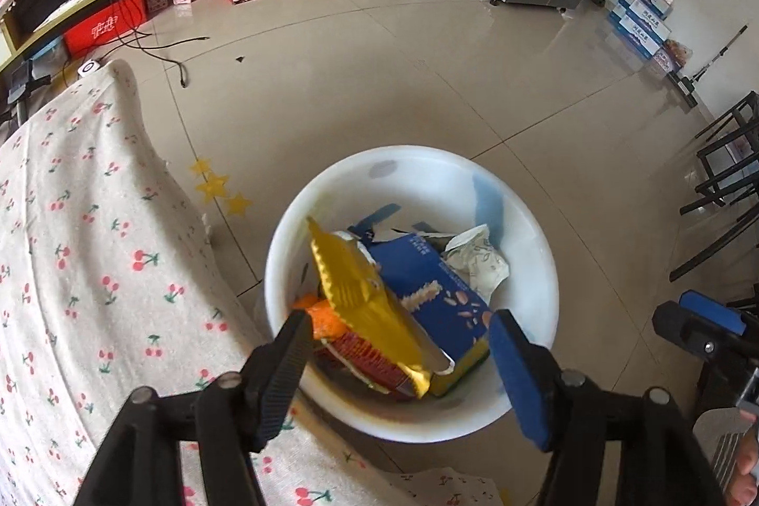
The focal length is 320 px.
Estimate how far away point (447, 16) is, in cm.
90.9
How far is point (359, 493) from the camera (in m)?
0.12
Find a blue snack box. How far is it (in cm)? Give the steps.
Location: (440, 301)
Edges: (384, 242), (476, 340)
Size in pixels = √((476 − 384)² + (340 − 242)²) = 134 px
Physical size ≈ 9.1 cm
Distance = focal length × physical size ÷ size in pixels = 320 × 9.1 ÷ 134 = 21.7 cm
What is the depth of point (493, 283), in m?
0.23
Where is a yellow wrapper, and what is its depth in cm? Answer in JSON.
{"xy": [353, 286], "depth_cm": 14.3}
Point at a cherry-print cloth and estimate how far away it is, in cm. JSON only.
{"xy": [164, 307], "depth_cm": 13.0}
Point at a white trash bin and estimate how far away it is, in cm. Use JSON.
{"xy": [440, 189], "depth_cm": 24.6}
